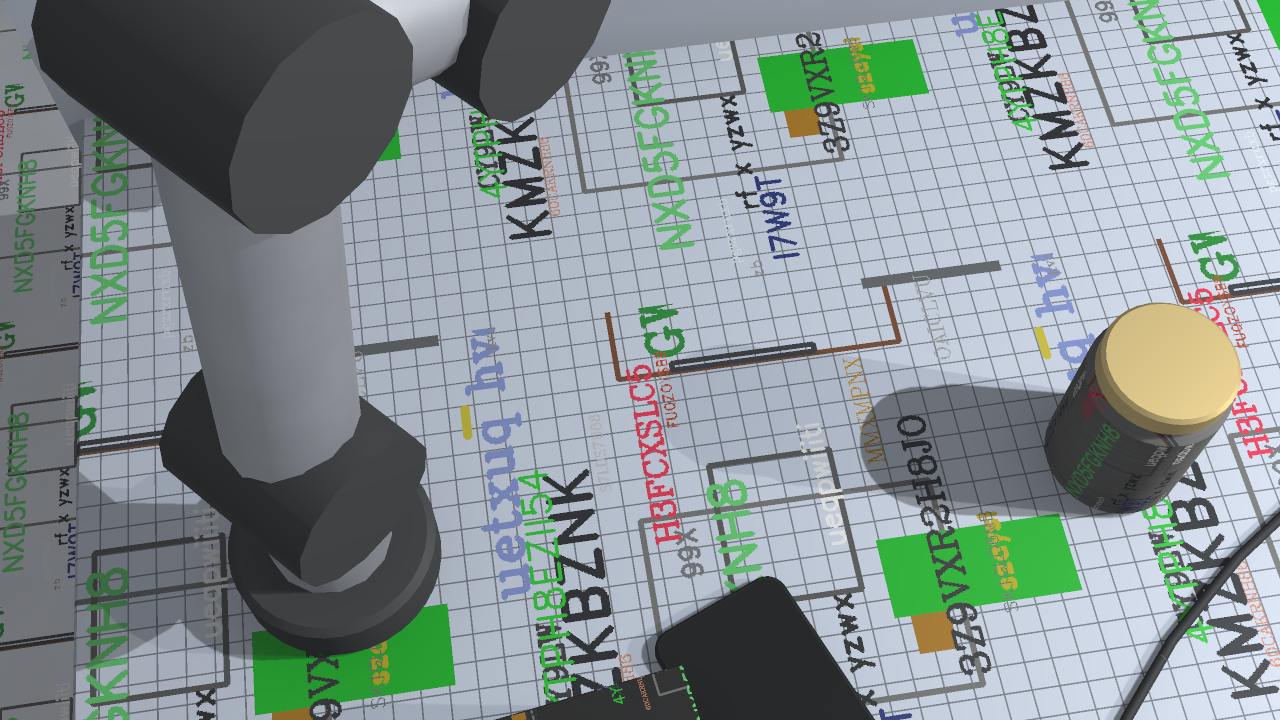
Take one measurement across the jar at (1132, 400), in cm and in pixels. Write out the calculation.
True span ≈ 7.1 cm
Edges: (1082, 361), (1199, 453)
Apparent span = √((1199 − 1082)² + (453 − 361)²) = 149 px
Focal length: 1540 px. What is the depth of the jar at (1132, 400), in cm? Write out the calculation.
Distance = focal length × true span / apparent span = 1540 × 7.1 / 149 = 73.4 cm
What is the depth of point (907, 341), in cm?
87.4
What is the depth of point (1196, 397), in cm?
73.4
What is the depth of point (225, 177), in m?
0.46
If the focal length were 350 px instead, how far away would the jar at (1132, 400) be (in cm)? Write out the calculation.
Distance = focal length × true span / apparent span = 350 × 7.1 / 149 = 16.7 cm
